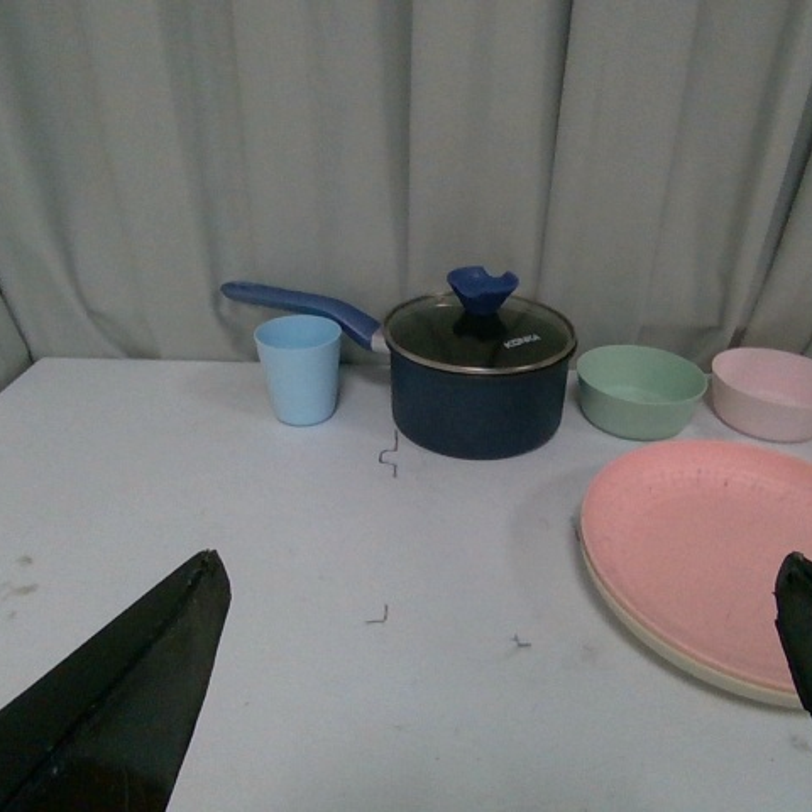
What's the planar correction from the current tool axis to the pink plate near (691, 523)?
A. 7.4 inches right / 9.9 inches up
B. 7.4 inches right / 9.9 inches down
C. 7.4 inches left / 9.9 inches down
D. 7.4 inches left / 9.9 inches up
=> B
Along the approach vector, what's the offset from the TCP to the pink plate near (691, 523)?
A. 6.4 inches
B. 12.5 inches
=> B
